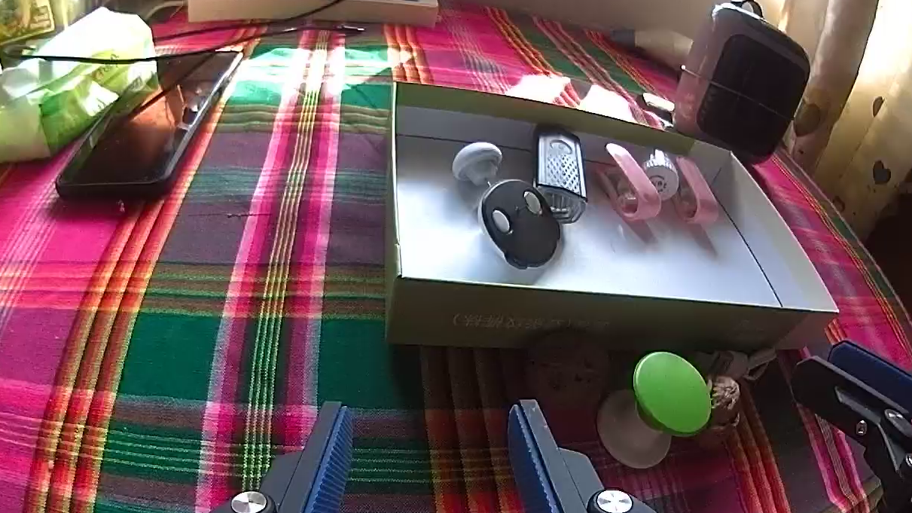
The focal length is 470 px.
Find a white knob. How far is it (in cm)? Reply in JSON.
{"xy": [477, 160], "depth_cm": 21.7}
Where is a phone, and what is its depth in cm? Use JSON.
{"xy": [151, 130], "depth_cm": 22.2}
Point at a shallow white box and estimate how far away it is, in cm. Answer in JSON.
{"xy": [588, 311], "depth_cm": 15.6}
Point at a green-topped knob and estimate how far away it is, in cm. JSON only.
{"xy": [671, 394], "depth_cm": 13.8}
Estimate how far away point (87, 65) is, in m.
0.21
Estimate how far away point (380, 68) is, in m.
0.32
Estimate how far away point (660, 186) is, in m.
0.25
